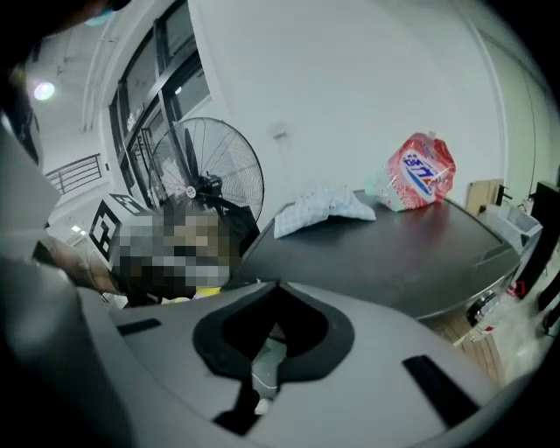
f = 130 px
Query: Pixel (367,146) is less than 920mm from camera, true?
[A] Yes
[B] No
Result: [A] Yes
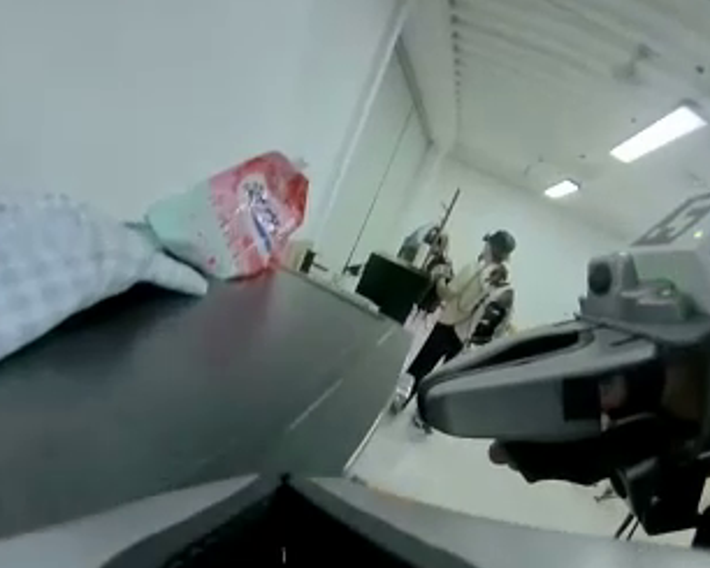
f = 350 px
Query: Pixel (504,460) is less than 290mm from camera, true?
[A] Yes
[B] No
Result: [A] Yes
